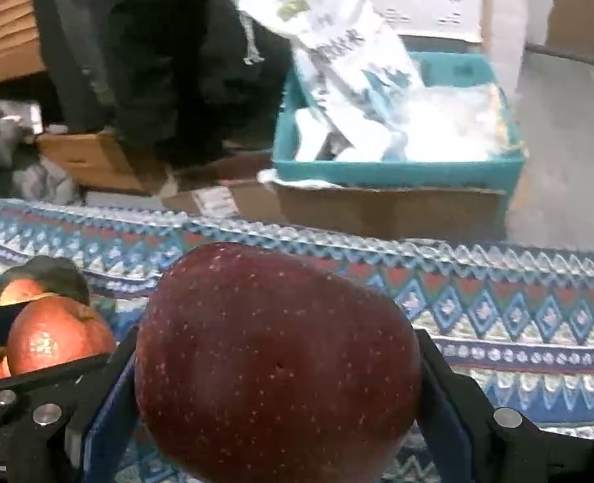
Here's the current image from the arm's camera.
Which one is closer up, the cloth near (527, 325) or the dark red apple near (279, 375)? The dark red apple
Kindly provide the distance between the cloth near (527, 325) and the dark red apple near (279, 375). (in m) 0.356 m
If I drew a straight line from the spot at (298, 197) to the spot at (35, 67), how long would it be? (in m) 0.707 m
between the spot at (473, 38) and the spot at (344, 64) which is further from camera The spot at (473, 38)
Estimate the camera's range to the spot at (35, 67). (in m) 0.741 m
